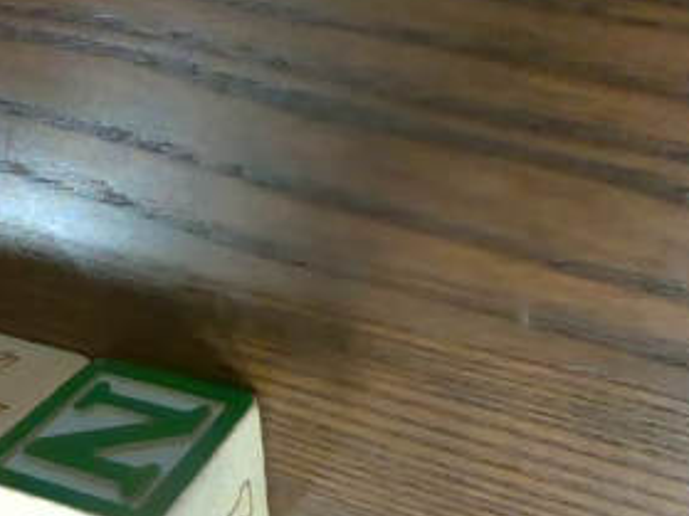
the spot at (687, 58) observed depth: 7.9 cm
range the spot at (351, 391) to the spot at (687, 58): 6.2 cm
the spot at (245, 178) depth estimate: 10.5 cm
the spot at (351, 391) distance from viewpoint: 11.4 cm
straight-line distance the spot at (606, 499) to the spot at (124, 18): 8.8 cm
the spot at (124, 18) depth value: 10.1 cm
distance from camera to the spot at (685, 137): 8.2 cm
